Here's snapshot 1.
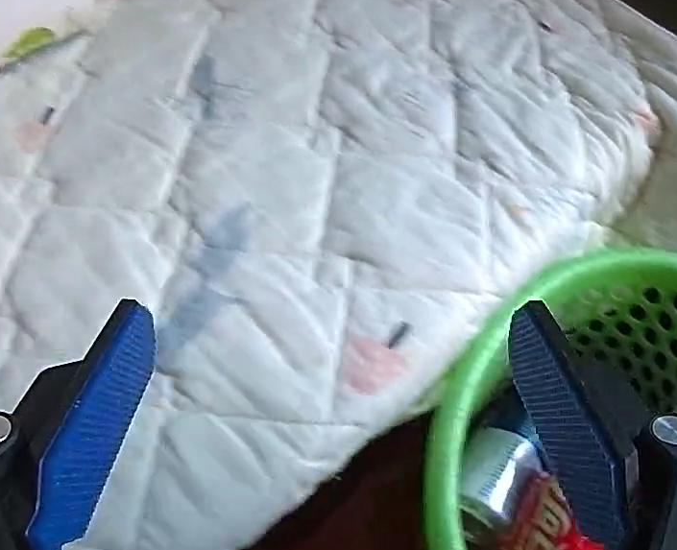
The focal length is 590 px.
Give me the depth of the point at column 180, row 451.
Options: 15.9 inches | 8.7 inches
8.7 inches
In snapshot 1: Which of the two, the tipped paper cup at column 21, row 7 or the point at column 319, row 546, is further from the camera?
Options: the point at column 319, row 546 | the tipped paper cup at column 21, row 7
the point at column 319, row 546
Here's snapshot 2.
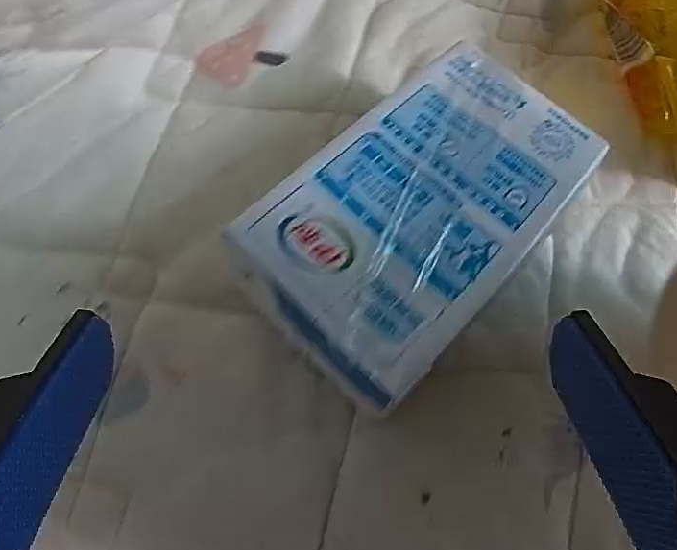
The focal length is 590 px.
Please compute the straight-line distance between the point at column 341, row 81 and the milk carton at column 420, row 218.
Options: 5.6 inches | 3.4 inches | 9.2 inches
3.4 inches
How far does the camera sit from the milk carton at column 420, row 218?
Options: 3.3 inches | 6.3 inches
6.3 inches
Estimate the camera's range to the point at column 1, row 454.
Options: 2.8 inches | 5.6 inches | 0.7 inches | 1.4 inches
2.8 inches
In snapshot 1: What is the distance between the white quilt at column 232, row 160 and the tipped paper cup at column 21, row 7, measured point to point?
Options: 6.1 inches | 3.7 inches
6.1 inches
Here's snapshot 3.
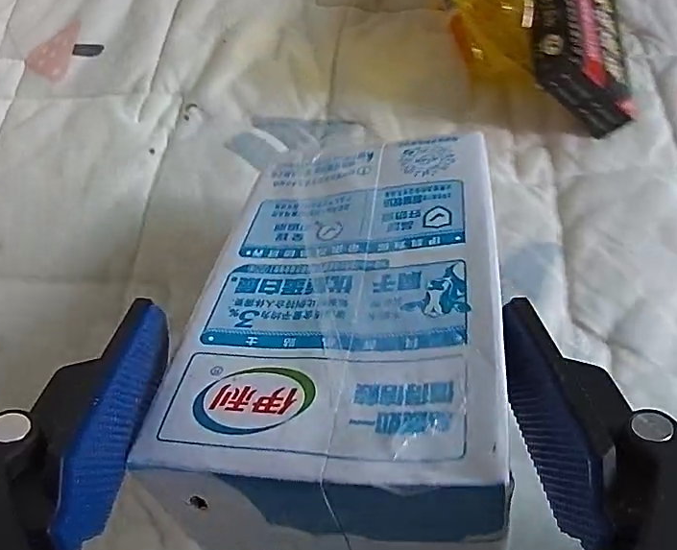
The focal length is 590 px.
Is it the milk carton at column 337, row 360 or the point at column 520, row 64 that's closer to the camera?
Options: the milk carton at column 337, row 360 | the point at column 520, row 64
the milk carton at column 337, row 360
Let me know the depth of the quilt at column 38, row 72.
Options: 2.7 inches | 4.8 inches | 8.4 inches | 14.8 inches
8.4 inches
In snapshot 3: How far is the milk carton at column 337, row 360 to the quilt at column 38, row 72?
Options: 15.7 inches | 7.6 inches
7.6 inches
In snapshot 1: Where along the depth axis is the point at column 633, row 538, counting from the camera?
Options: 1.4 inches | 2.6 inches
2.6 inches
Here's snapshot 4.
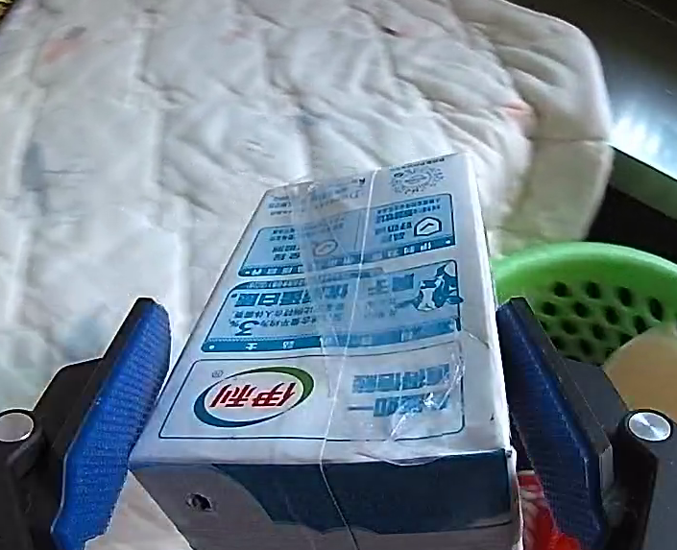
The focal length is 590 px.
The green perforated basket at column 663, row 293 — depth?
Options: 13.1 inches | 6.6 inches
13.1 inches
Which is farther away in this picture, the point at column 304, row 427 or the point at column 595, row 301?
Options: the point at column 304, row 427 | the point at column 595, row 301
the point at column 595, row 301
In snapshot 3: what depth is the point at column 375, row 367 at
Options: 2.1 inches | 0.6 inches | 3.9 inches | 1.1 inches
3.9 inches
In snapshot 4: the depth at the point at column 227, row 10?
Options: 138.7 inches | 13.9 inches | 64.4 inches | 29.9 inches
13.9 inches
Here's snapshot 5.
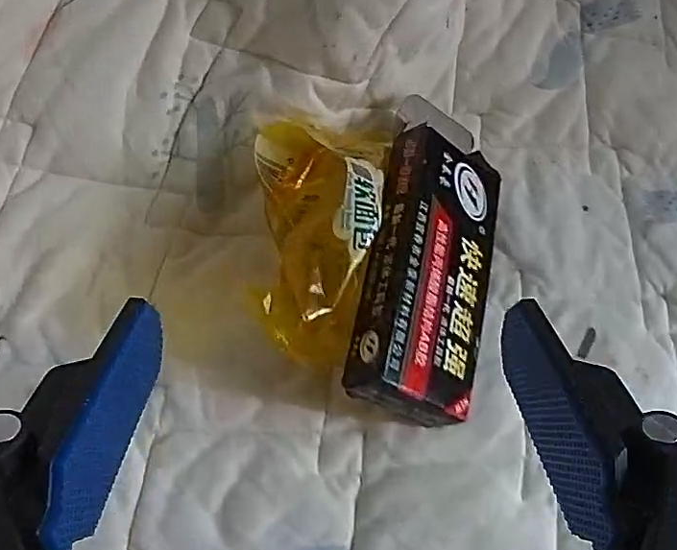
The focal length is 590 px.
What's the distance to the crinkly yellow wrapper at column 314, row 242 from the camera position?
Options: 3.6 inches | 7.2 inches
7.2 inches
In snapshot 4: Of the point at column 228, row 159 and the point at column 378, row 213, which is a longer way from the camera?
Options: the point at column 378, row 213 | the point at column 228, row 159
the point at column 228, row 159
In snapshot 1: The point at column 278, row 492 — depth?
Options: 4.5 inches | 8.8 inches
8.8 inches
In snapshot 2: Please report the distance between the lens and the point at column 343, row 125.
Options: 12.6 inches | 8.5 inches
8.5 inches
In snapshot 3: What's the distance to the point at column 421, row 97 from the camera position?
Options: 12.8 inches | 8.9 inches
8.9 inches
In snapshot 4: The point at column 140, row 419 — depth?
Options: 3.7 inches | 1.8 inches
3.7 inches
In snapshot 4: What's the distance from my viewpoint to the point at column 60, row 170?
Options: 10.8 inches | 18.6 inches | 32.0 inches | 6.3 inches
10.8 inches
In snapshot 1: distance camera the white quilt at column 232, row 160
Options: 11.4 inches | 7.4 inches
11.4 inches
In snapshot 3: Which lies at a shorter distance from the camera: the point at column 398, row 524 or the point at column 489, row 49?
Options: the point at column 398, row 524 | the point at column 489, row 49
the point at column 398, row 524
